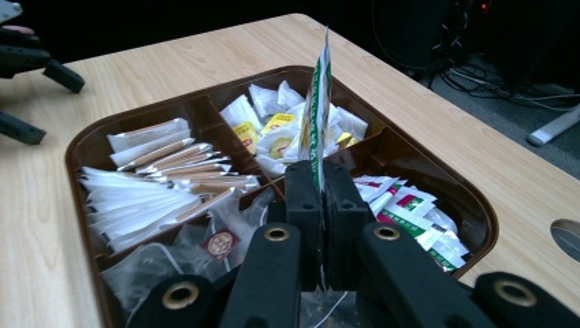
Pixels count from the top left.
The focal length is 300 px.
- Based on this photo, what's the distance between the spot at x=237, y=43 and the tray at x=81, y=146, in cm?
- 32.3 centimeters.
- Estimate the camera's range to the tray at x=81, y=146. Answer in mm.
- 234 millimeters.
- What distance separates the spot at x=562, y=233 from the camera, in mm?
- 283 millimeters.
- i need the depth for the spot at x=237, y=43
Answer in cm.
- 48.7 centimeters.
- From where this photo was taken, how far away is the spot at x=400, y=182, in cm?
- 23.9 centimeters.
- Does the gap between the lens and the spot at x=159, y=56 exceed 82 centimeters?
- No.
